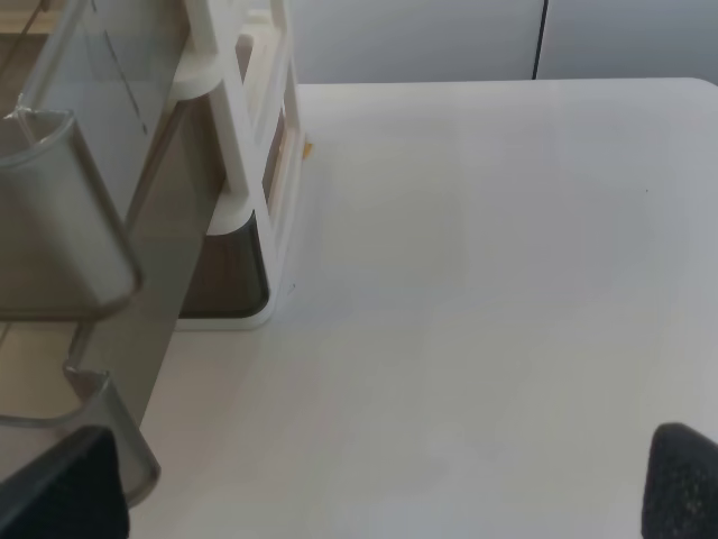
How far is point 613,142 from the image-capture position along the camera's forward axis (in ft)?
1.89

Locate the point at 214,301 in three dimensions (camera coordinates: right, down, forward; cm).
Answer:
(-9.8, 2.1, 45.5)

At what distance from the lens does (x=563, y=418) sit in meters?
0.41

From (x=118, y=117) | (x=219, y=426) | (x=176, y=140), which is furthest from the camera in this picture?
(x=219, y=426)

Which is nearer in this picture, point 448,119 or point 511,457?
point 511,457

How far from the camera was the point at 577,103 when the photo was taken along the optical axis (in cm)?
61.6

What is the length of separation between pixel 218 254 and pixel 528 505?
0.23 meters

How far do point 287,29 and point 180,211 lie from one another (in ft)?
0.72

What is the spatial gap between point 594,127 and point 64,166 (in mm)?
481

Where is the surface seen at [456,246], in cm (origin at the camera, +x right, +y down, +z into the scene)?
(7.0, -1.8, 50.3)

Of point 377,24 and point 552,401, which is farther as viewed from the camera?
point 377,24

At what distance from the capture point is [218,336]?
456 millimetres

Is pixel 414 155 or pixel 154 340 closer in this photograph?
pixel 154 340

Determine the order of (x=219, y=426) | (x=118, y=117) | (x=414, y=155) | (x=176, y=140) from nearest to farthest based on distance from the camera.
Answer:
(x=118, y=117) → (x=176, y=140) → (x=219, y=426) → (x=414, y=155)

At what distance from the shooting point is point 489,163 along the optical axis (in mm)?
565

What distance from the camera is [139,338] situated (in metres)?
0.30

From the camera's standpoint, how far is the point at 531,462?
0.39 metres

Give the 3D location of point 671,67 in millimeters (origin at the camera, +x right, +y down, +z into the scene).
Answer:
(319, -209, 712)

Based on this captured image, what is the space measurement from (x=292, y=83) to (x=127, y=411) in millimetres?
327

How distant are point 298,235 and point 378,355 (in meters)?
0.12

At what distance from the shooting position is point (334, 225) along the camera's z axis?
20.56 inches

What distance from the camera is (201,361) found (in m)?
0.44

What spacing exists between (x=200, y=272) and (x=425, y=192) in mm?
199
